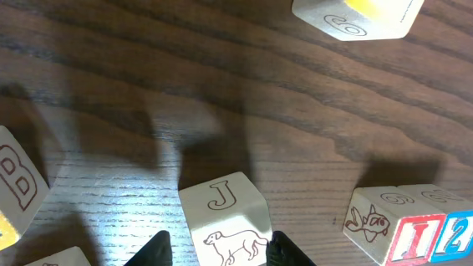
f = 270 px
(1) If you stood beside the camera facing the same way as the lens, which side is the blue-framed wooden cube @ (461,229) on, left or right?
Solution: right
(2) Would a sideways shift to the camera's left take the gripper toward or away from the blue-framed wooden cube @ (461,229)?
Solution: away from
